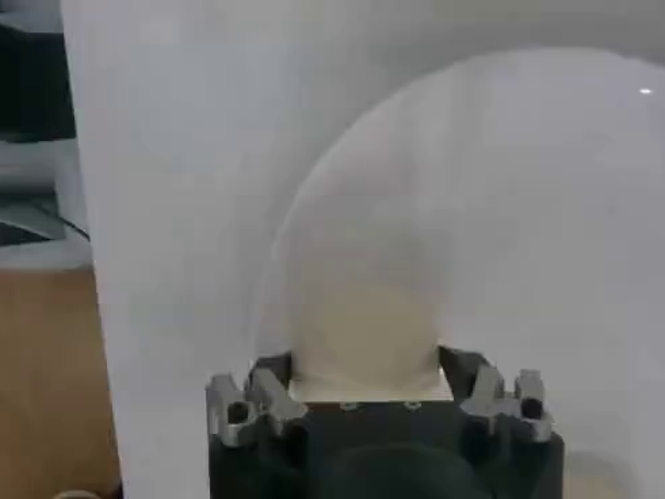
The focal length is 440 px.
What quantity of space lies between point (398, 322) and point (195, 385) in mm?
121

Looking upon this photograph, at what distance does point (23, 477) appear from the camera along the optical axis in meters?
1.02

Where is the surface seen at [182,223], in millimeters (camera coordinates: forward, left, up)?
(254, 85, 15)

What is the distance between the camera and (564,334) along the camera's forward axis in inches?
9.53

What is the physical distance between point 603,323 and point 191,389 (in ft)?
0.78

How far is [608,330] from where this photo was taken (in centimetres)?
24.1

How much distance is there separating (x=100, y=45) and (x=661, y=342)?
1.181ft

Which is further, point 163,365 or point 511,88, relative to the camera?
point 163,365

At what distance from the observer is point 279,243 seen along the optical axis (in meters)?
0.23

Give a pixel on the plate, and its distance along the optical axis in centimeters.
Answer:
[591, 231], 23.9 centimeters

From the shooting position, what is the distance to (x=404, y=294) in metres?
0.24

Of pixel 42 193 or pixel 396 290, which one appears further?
pixel 42 193

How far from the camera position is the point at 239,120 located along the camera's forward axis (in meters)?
0.25

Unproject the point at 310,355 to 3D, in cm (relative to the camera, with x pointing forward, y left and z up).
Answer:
(23.4, 1.1, -5.6)

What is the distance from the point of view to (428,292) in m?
0.24

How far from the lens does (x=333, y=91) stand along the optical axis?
25.0 cm

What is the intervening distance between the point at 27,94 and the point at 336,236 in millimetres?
694

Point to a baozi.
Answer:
(366, 330)

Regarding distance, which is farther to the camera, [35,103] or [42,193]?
[42,193]
